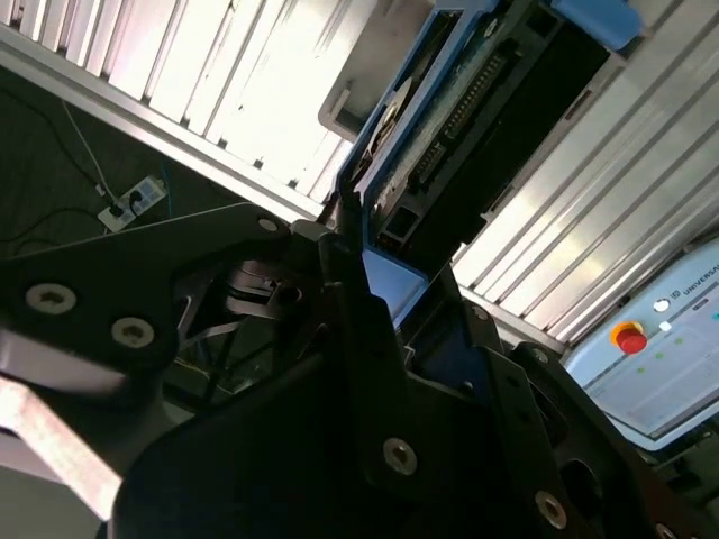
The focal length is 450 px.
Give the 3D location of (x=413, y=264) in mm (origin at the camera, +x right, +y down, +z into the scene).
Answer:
(15, -1, 120)

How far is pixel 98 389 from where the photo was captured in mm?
61

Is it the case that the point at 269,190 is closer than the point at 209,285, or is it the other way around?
the point at 209,285

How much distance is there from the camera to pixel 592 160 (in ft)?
1.46

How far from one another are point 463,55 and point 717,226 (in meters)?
0.51

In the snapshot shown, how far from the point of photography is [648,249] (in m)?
0.50

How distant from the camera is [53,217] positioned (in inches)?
54.95

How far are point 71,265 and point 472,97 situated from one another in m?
0.09

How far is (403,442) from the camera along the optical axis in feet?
0.22

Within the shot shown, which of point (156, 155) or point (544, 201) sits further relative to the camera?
point (156, 155)

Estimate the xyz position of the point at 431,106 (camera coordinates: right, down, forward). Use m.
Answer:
(0.021, -0.046, 0.127)

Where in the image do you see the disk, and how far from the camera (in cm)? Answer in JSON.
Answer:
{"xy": [472, 107], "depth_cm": 10.5}

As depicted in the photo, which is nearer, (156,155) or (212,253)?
(212,253)

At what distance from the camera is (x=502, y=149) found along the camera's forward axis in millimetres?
104

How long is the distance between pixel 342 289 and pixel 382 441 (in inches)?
1.42

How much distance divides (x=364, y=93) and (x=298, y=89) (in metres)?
0.06

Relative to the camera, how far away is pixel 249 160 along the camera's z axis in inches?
17.84

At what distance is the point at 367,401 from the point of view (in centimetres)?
7.0
